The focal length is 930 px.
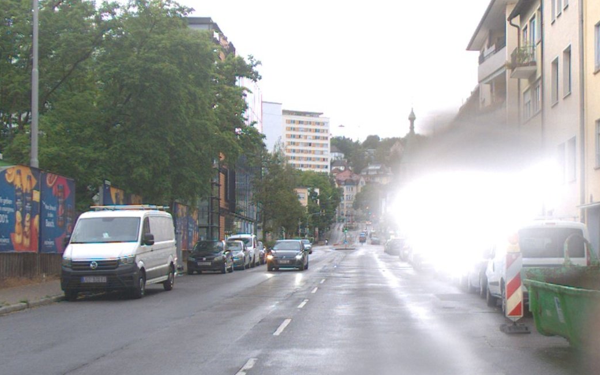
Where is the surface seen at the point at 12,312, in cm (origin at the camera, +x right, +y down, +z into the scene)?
(-584, 244, 1947)

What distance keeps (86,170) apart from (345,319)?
25.8m

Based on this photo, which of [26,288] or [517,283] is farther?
[26,288]

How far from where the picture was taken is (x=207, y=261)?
4022cm

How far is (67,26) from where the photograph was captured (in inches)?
1684

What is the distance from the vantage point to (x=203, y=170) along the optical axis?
43954 millimetres

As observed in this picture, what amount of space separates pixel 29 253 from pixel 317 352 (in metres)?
20.0

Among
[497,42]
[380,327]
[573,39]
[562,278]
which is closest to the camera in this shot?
[562,278]

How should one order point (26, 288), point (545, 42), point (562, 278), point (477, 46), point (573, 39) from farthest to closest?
point (477, 46)
point (545, 42)
point (573, 39)
point (26, 288)
point (562, 278)

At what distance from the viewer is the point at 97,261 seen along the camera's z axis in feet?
79.7

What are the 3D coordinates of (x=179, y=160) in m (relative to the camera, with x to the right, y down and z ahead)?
(-5.41, -1.15, 42.97)

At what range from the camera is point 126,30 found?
145ft

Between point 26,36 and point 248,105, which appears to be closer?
point 26,36

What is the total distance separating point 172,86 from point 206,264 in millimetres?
7618

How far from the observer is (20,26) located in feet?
139

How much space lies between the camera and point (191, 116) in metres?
43.4

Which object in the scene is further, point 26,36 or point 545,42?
point 26,36

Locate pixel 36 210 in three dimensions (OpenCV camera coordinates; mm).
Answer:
(-8318, 707, 30427)

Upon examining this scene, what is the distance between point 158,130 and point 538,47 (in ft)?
56.1

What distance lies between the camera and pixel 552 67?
1461 inches

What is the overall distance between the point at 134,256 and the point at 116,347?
39.1 feet

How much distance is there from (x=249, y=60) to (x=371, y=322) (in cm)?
4234

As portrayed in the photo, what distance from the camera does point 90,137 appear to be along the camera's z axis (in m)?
41.4
